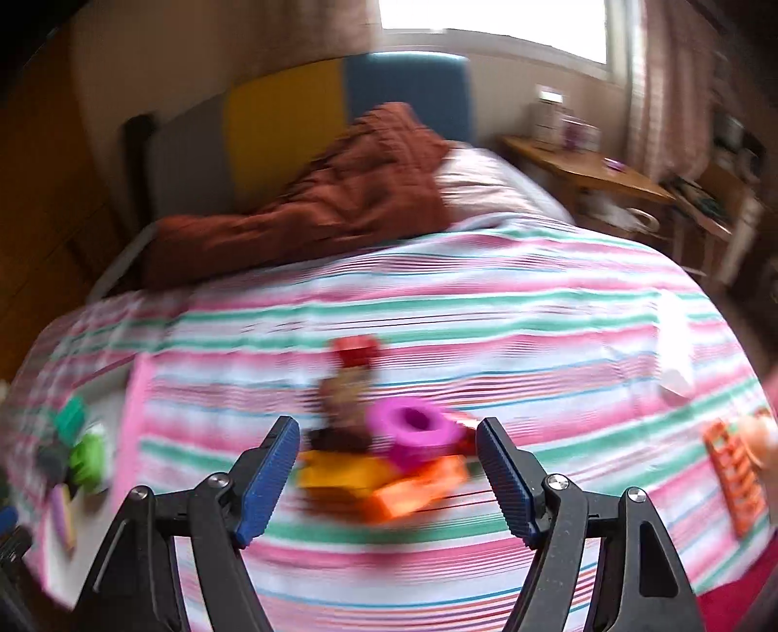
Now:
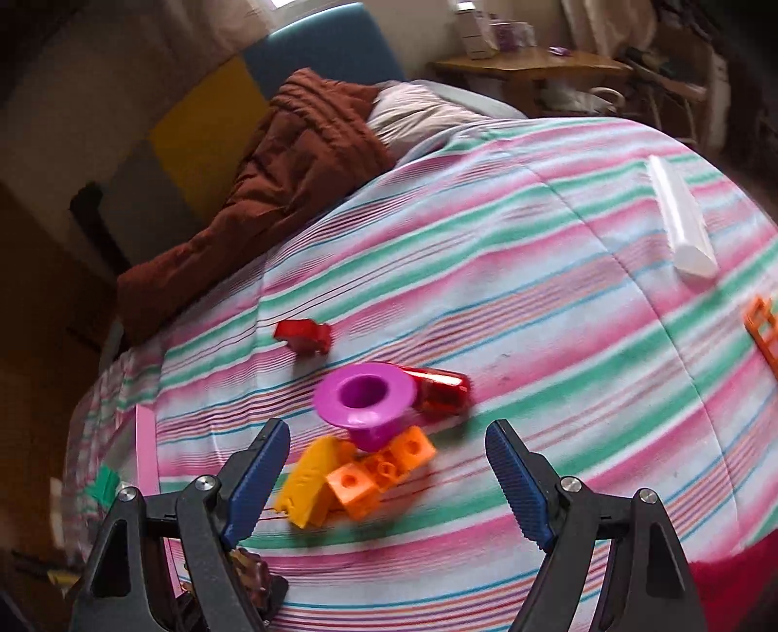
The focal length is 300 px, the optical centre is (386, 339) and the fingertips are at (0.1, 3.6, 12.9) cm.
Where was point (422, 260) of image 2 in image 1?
[469, 322]
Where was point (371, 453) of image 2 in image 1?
[405, 471]
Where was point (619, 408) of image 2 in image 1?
[596, 476]
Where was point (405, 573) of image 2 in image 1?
[409, 578]
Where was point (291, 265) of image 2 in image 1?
[347, 282]
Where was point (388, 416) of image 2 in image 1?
[426, 445]
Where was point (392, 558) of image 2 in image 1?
[400, 563]
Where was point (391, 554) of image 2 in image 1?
[401, 560]
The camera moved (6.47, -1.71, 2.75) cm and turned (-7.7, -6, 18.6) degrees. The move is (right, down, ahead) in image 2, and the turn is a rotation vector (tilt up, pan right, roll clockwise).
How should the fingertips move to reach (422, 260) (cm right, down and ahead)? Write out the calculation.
In image 1: (469, 322)
Lens distortion: small
Without the rotation = (469, 322) rotated by (7.7, 6, -18.6) degrees = (489, 248)
Disparity in x = 489 − 422 = 67 px
Pixels from centre = 489 − 386 = 103 px
Depth = (focal length × move right − pixels from centre × move ahead) / disparity = (300 × 6.47 − 103 × 2.75) / 67 = (1941 − 283.25) / 67 = 1657.75 / 67 = 24.7 cm
Right of the camera ≈ 3.1 cm
Down from the camera ≈ -6.7 cm
From the fingertips = (right, down, depth) − fingertips = (3.1, -6.7, 24.7) − (0.1, 3.6, 12.9) = (3.0, -10.3, 11.8) cm
Would the fingertips close on that exact spot? no
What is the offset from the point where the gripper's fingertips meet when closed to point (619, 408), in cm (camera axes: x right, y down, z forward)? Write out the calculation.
In image 1: (596, 476)
Lens distortion: too large to triangulate
Estimated depth ≈ 13.5 cm
Right of the camera ≈ 13.9 cm
Down from the camera ≈ 4.1 cm
From the fingertips = (right, down, depth) − fingertips = (13.9, 4.1, 13.5) − (0.1, 3.6, 12.9) = (13.8, 0.5, 0.6) cm
Would the fingertips close on that exact spot? no
